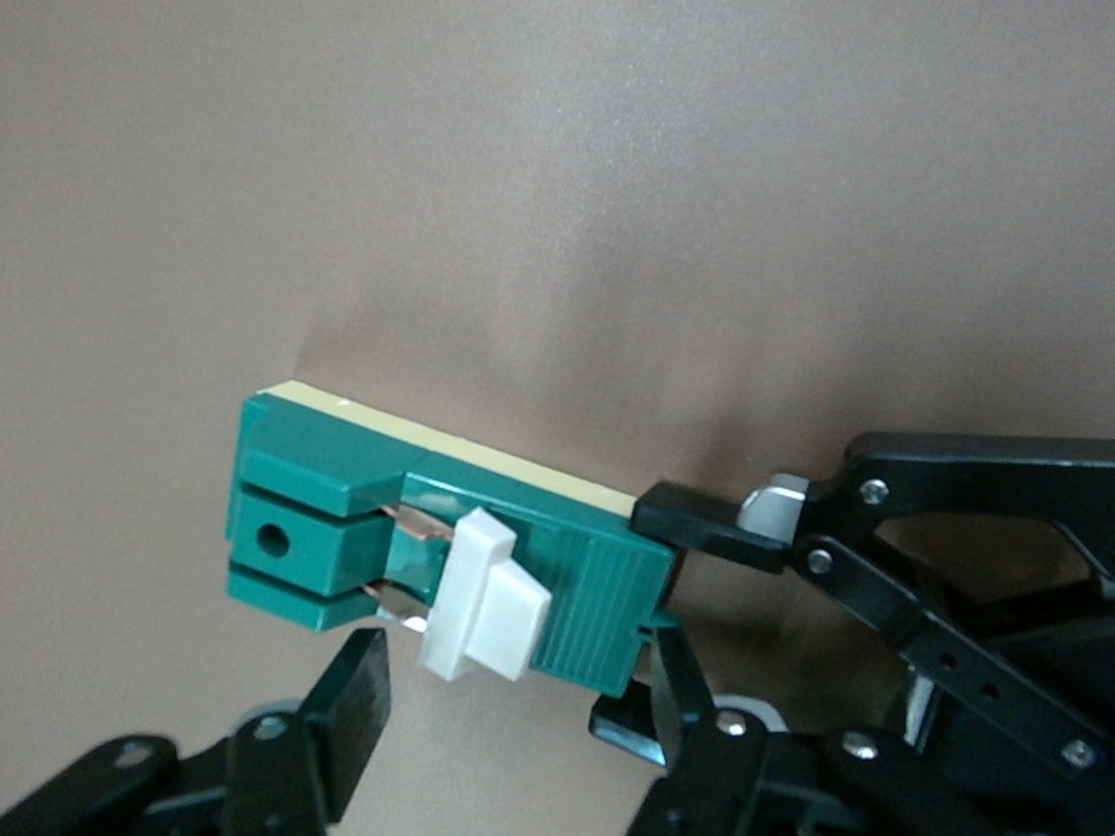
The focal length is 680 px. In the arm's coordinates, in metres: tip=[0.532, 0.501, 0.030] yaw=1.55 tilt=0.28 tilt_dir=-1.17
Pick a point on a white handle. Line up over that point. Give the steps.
White handle: pixel (485, 598)
Going straight down, the gripper lands at: (523, 654)
Offset right in the picture ≈ -0.003 m
Offset up in the picture ≈ 0.023 m
Picture right, in the arm's axes = (cos(yaw), sin(yaw)) = (cos(1.55), sin(1.55)) = (0.021, 1.000)
Picture up, in the arm's axes = (-sin(yaw), cos(yaw)) = (-1.000, 0.021)
Move = offset right * picture right + offset up * picture up = -0.003 * (0.021, 1.000) + 0.023 * (-1.000, 0.021) = (-0.023, -0.003) m
Target = tip + move = (0.532, 0.501) + (-0.023, -0.003) = (0.509, 0.498) m
Length of the move = sqrt((-0.023)^2 + (-0.003)^2) = 0.023 m
Lined up already (within 0.02 m)? 0.023 >= 0.02, so no
